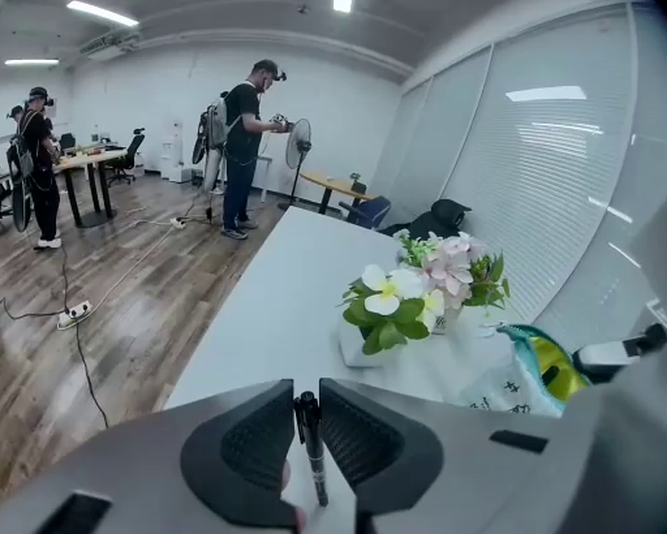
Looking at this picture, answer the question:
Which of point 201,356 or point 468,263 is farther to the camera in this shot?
point 468,263

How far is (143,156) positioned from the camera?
268.7cm

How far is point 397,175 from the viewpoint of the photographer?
2347mm

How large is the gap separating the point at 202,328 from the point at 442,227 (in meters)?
1.567

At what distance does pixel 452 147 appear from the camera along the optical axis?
140.1cm

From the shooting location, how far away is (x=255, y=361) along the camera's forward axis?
0.209 meters

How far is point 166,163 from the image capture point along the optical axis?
9.137 feet

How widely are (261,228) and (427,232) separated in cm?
188.3

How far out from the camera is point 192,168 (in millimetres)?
3052

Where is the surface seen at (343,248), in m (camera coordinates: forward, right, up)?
(0.589, 0.030, 0.057)

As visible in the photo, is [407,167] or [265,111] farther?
[265,111]

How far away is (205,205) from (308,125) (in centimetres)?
195.4

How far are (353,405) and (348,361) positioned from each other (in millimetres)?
181

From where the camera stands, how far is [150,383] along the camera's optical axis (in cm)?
57.4

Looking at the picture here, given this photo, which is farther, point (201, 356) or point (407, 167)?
point (407, 167)

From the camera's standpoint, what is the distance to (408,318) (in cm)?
17.7

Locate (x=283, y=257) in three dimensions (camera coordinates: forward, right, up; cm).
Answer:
(43.3, -11.2, 2.3)

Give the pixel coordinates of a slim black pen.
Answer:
(310, 448)
